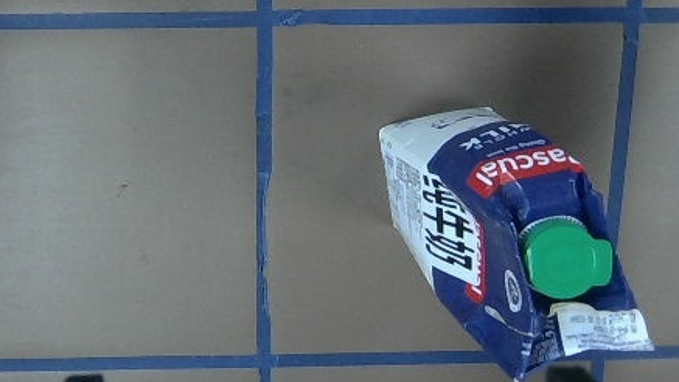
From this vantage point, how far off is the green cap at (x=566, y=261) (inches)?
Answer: 11.5 in.
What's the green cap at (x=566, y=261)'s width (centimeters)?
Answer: 3.5 cm.
